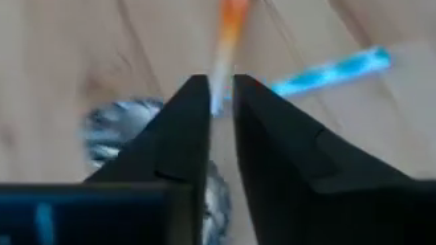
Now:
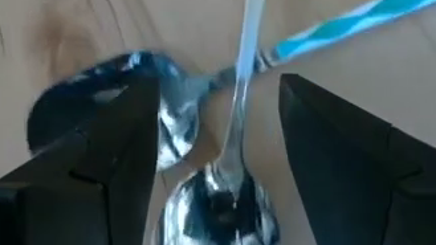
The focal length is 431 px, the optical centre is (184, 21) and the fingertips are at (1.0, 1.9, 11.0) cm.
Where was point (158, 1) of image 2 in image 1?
[160, 70]
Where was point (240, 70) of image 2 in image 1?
[212, 109]
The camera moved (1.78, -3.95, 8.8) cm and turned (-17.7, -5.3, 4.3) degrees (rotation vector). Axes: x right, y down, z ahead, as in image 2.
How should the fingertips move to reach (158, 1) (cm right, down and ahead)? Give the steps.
Match in image 1: (160, 70)
Lens distortion: small
Without the rotation = (160, 70) rotated by (17.7, 5.3, -4.3) degrees = (199, -64)
Parallax in y = -64 - 1 = -65 px
Pixels from centre = -64 - 21 = -85 px
Depth = (focal length · move down - pixels from centre · move ahead) / parallax = (431 · (-3.95) - (-85) · 8.8) / (-65) = (-1702.45 - (-748)) / (-65) = -954.45 / (-65) = 14.7 cm
Right of the camera = (x - centre x) · depth / focal length = (158 - 184) · 14.7 / 431 = -0.9 cm
Down from the camera = (y - centre y) · depth / focal length = (1 - 21) · 14.7 / 431 = -0.7 cm
From the fingertips = (right, down, depth) - fingertips = (-0.9, -0.7, 14.7) - (1.0, 1.9, 11.0) = (-1.9, -2.6, 3.7) cm
Between the fingers? no
